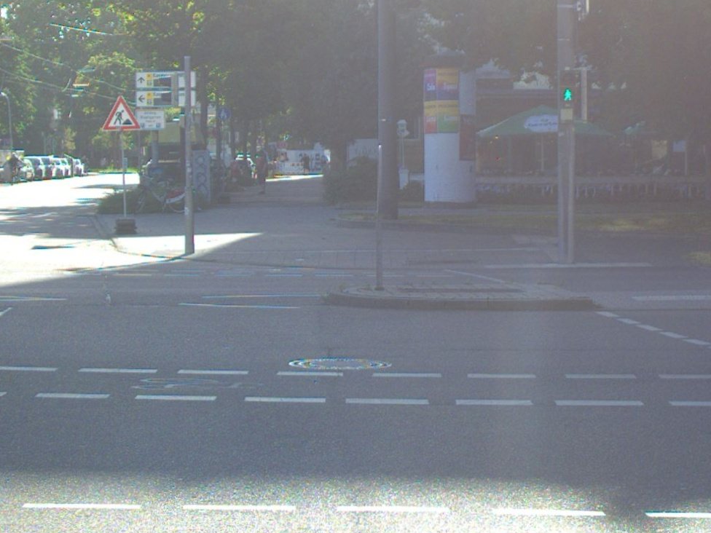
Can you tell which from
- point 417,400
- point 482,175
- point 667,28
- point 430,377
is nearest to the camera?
point 417,400

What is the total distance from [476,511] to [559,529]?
664 mm

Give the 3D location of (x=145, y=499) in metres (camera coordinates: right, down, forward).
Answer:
(-0.97, 1.07, 11.51)

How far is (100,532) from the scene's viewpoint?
34.8ft

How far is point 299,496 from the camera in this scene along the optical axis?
38.6ft

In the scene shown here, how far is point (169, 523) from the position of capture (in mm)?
10826

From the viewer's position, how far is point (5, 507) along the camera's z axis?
37.3 feet

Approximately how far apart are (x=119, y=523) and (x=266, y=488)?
49.4 inches

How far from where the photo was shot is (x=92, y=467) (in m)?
12.9

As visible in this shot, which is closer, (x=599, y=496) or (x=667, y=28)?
(x=599, y=496)

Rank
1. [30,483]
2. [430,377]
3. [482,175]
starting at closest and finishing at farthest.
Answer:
[30,483] < [430,377] < [482,175]

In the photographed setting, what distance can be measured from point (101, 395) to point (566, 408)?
120 inches

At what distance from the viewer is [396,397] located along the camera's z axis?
16.6 m

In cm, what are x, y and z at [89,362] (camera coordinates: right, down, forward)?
(-199, 71, 1863)

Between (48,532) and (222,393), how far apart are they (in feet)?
20.5

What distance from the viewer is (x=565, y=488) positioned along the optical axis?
1229cm

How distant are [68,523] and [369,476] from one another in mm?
2242

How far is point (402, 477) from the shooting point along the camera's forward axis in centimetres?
1252

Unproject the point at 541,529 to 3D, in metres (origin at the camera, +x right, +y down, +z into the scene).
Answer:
(0.81, 1.13, 10.85)

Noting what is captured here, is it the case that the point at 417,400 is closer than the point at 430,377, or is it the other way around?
the point at 417,400

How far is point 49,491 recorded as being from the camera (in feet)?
38.8

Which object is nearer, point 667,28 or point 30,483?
point 30,483

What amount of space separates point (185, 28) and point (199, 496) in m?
66.6
